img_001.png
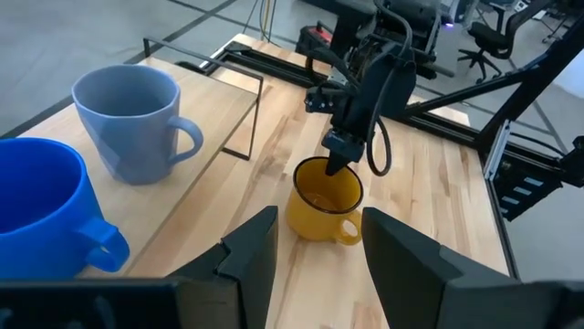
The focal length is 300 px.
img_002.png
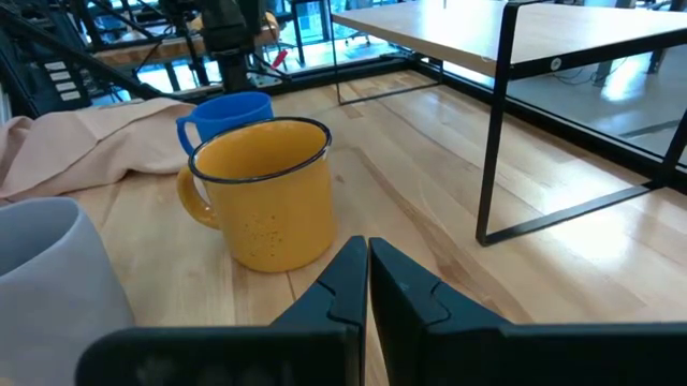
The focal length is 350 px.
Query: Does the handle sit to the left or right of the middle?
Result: Left
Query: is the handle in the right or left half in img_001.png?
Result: Left
